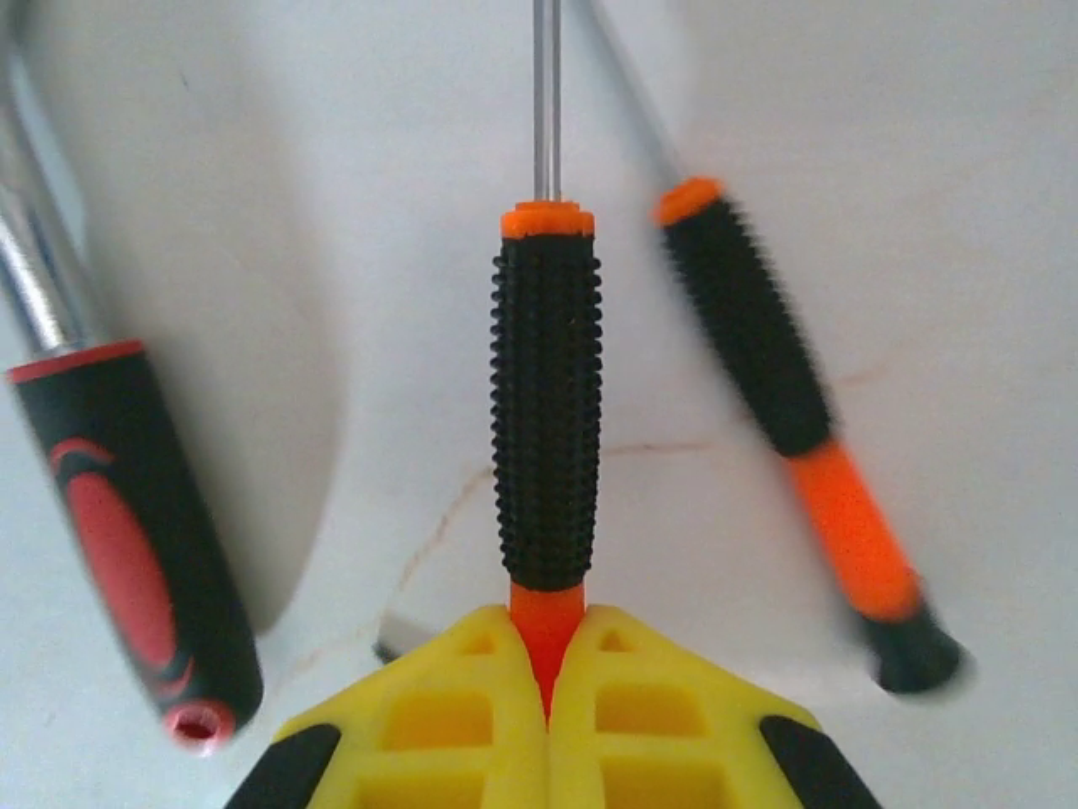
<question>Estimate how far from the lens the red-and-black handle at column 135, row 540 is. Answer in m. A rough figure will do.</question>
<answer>0.10</answer>
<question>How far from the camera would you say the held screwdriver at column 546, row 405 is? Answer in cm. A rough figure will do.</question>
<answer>8</answer>
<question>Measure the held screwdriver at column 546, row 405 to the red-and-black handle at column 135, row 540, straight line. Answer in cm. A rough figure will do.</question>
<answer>7</answer>
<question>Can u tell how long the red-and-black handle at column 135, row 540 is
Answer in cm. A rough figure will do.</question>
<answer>6</answer>
